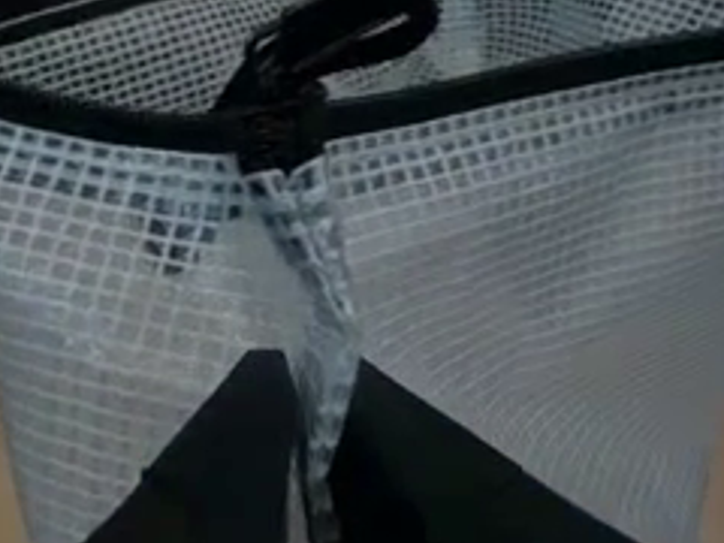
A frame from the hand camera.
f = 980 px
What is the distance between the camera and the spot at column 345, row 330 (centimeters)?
about 11.2 centimeters
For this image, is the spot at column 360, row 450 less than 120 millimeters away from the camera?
yes
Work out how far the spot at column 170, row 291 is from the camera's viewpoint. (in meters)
about 0.115 meters
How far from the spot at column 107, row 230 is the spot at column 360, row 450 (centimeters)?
about 4.8 centimeters
